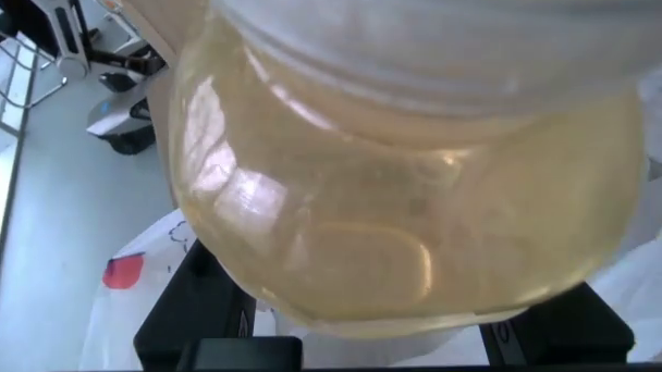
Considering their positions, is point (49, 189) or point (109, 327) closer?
point (109, 327)

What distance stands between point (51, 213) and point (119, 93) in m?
0.559

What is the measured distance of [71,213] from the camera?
1.372 meters

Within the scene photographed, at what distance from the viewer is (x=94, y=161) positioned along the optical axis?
1.519m

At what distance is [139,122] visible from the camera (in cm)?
138.5

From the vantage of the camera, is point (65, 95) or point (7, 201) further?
point (65, 95)

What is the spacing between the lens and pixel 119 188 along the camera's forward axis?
1.370 metres

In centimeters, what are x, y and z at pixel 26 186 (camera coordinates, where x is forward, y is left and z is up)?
(156.8, 137.0, -0.3)

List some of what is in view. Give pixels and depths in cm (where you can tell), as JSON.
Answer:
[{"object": "bottle", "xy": [413, 176]}, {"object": "bag", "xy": [139, 274], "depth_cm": 21.7}]

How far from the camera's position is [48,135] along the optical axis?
1766 mm

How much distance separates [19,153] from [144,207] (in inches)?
40.10

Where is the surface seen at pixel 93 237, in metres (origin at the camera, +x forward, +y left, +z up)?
(1.269, 0.861, -0.187)

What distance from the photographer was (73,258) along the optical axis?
1.281 metres

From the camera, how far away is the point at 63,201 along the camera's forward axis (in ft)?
4.693

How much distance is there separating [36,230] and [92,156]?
365 millimetres

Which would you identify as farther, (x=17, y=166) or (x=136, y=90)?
(x=17, y=166)

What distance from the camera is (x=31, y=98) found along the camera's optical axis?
201.8cm

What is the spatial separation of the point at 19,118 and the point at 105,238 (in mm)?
1221
